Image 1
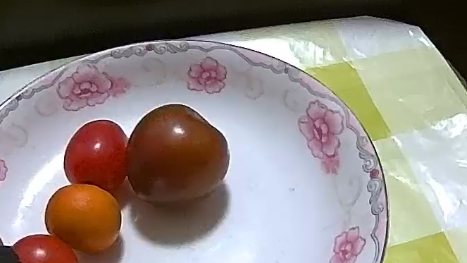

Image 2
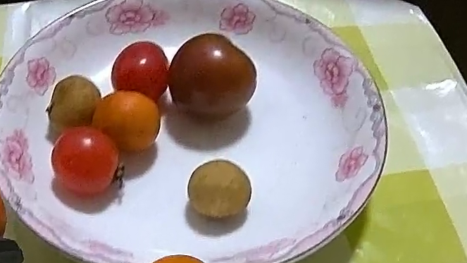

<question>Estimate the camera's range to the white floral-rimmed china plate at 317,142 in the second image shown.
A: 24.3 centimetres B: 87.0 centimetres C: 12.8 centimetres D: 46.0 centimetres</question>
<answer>A: 24.3 centimetres</answer>
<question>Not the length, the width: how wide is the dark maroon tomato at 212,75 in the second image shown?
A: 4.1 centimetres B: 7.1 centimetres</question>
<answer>A: 4.1 centimetres</answer>
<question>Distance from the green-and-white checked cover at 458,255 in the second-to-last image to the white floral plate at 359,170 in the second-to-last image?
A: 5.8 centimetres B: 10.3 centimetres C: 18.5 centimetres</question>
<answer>A: 5.8 centimetres</answer>
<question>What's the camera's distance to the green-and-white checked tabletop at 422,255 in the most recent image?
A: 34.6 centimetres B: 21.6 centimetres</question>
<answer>B: 21.6 centimetres</answer>
